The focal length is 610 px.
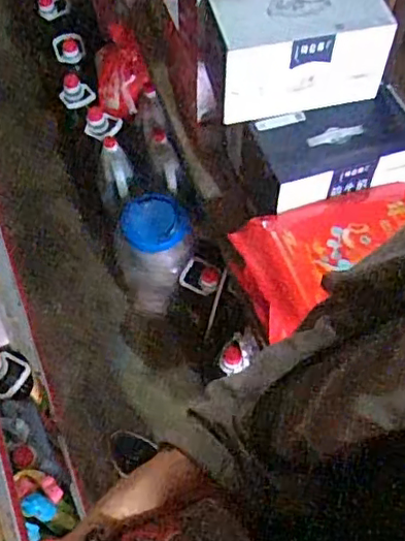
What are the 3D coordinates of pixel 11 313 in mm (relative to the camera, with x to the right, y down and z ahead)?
(-481, 109, 1512)

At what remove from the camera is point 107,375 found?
1.580 metres

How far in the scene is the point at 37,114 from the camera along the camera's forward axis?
2.002 meters

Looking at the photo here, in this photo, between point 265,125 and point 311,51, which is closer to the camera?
point 311,51

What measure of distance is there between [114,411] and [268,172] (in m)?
0.723

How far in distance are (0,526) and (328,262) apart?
2.173 feet

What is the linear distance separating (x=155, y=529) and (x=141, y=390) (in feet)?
4.034

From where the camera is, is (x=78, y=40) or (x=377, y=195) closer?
(x=377, y=195)

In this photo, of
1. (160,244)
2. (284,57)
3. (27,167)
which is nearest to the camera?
(284,57)

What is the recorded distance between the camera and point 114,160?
5.484 ft

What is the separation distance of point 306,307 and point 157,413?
0.695m

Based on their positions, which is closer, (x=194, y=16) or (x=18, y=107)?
(x=194, y=16)

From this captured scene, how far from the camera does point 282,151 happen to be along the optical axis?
1206mm

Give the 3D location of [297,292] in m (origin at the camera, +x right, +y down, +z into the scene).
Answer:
(0.159, 0.039, 1.023)

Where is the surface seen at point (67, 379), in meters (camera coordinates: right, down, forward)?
(-0.349, 0.281, 1.536)

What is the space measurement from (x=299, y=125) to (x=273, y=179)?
0.502ft

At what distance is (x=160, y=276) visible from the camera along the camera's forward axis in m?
1.573

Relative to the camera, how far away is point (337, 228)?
105.1 cm

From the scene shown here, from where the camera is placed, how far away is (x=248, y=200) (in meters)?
1.341

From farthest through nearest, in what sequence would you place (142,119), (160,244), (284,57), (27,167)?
(27,167)
(142,119)
(160,244)
(284,57)

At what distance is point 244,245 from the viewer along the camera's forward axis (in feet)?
3.404

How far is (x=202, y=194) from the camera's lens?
4.481 feet

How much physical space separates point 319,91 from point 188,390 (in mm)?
873
